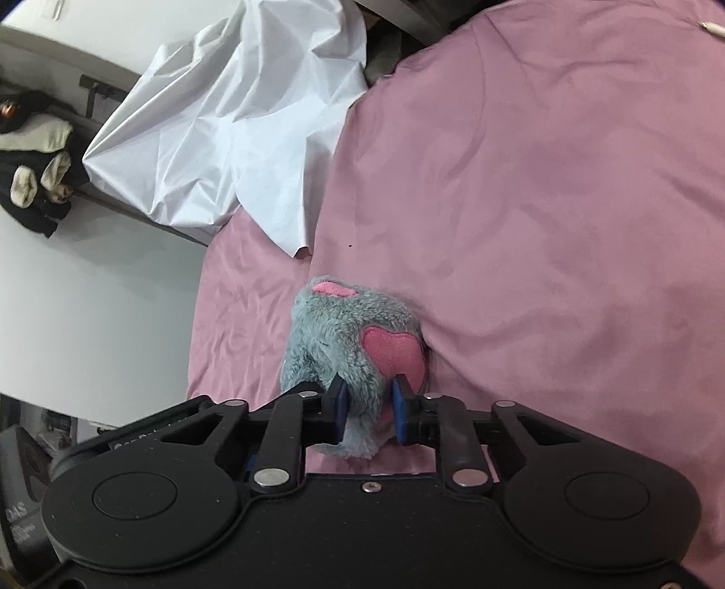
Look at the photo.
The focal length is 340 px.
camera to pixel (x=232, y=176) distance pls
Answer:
~478 mm.
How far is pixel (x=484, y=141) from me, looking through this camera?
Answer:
~184 mm.
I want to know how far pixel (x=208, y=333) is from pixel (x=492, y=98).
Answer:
~459 mm.
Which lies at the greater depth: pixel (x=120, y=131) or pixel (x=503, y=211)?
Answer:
Pixel (x=120, y=131).
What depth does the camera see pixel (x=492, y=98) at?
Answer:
~184 mm.
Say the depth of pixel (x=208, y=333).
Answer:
~458 mm.
